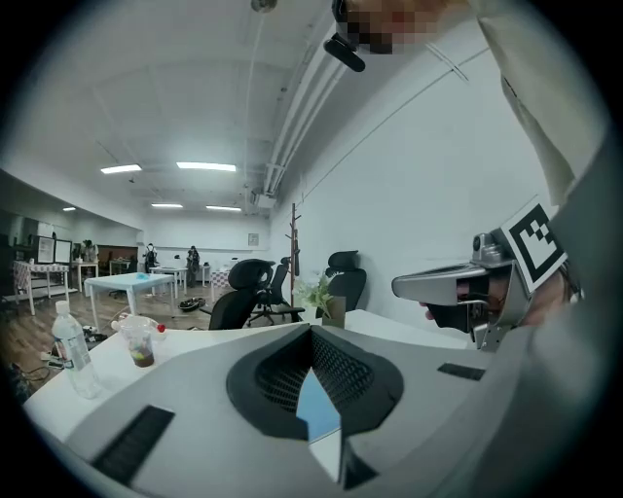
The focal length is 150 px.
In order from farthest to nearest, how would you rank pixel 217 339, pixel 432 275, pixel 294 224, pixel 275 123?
pixel 275 123, pixel 294 224, pixel 217 339, pixel 432 275

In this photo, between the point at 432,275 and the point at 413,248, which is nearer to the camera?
the point at 432,275

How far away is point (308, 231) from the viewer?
7.336 ft

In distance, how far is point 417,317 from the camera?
0.67 metres

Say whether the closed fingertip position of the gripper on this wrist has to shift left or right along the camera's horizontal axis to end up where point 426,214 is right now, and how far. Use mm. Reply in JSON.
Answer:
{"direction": "right", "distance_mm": 629}

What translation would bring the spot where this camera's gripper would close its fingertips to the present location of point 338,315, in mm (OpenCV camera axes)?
(94, 207, 405)

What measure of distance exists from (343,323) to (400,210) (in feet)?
2.52

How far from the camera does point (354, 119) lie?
1.21 m

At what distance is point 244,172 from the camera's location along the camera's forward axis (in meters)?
2.85

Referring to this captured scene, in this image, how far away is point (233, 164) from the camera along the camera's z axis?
232.2 cm

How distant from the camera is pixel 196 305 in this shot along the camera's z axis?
7.681ft

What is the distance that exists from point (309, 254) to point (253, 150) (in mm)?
2641

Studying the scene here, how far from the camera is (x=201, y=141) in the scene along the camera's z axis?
2.17 m

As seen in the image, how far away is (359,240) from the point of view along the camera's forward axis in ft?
3.87

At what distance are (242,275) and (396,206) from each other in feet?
3.23

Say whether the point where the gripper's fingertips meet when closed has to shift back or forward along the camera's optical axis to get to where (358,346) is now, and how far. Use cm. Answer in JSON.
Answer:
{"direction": "back", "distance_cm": 4.6}

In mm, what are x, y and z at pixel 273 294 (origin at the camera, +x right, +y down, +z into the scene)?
(-644, 802, 2346)

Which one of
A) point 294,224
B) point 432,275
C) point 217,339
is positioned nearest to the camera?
point 432,275

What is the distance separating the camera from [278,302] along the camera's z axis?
2.36 meters

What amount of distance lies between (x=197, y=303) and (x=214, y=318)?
2847 mm

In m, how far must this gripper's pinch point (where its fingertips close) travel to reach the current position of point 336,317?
0.46

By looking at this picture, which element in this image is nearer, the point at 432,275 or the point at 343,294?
the point at 432,275

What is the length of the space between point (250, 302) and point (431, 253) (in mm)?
973

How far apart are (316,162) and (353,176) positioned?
3.385 feet

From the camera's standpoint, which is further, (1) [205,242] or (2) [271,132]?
(1) [205,242]

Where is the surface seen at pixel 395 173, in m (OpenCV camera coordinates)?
(0.575, -0.500, 0.853)

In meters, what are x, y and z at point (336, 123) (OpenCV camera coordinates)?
(0.322, -1.598, 1.532)
